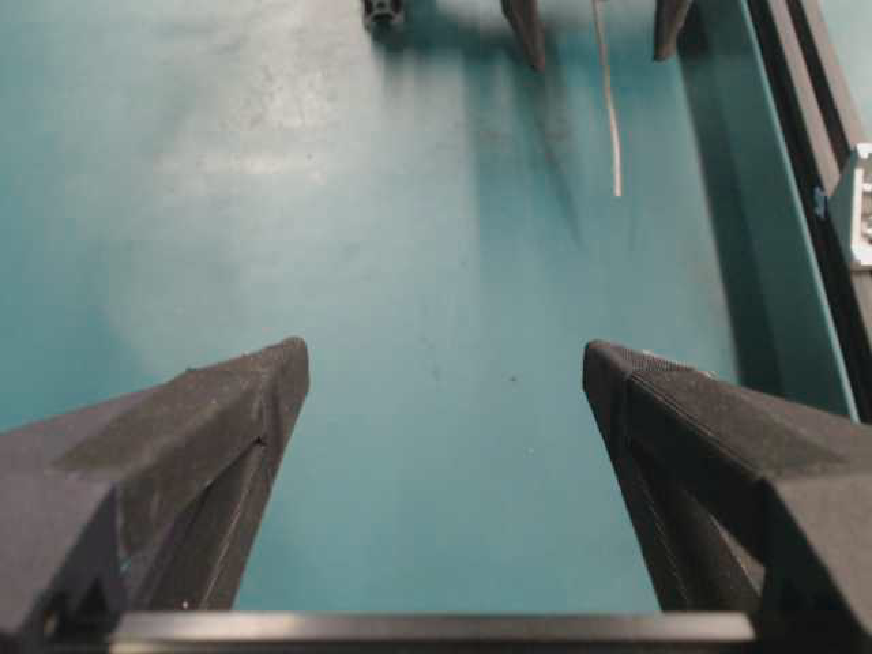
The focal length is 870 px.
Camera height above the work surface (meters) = 0.26
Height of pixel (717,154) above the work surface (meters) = 0.00
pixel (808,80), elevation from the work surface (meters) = 0.03
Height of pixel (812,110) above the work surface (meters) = 0.03
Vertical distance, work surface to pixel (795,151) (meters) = 0.02
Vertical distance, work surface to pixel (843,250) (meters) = 0.04
